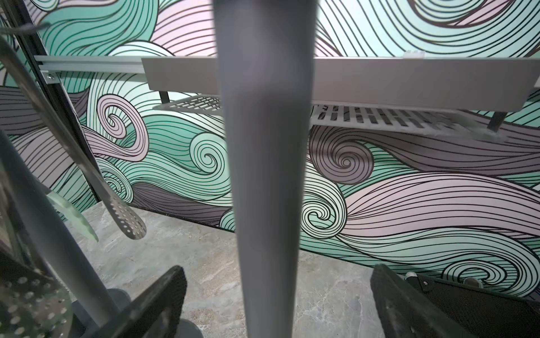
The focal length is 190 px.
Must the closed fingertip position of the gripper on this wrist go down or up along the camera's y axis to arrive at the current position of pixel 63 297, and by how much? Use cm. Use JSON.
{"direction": "down", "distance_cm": 3.1}

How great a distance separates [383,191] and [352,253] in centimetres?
16.5

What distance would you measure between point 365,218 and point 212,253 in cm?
36.4

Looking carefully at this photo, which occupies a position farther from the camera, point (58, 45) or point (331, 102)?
point (58, 45)

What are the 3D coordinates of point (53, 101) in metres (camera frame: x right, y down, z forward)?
(-0.617, -0.170, 0.527)

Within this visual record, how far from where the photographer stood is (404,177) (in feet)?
1.190

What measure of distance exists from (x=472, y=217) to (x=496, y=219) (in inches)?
1.36

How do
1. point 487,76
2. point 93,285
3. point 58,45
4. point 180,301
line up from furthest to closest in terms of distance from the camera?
point 58,45 → point 93,285 → point 487,76 → point 180,301

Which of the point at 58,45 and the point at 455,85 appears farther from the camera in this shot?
the point at 58,45

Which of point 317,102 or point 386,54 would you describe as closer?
point 317,102

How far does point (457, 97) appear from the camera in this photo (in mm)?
167

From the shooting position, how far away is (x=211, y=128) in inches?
17.80

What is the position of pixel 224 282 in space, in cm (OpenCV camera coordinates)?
(-10.7, 22.6, 39.8)

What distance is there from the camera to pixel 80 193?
0.618 metres

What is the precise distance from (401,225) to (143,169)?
68.7 centimetres

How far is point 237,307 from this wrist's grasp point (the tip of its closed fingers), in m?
0.336

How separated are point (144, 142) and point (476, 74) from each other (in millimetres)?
641

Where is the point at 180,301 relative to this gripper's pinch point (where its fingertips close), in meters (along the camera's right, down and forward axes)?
(-0.048, 0.012, -0.001)

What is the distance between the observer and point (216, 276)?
1.346 feet

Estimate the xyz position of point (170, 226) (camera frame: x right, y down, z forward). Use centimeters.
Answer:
(-29.2, 15.3, 53.0)

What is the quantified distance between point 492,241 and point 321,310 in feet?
1.131

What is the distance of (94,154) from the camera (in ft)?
1.951

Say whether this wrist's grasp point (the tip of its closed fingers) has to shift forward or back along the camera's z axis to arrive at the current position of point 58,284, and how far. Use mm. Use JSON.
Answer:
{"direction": "forward", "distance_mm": 33}

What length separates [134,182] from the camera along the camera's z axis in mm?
597

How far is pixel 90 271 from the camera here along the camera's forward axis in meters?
0.180

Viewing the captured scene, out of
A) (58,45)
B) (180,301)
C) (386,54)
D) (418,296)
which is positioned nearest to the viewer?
(418,296)

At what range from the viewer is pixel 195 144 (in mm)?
480
